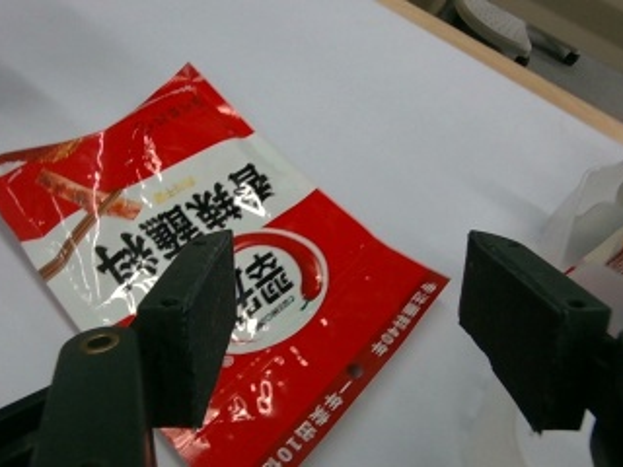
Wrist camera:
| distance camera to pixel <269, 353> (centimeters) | 20 |
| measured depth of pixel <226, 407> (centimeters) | 18 |
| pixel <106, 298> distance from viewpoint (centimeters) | 20 |
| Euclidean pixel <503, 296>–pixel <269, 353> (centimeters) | 14 |
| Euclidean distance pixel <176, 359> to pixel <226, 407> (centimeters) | 13 |
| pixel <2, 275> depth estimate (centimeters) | 20 |
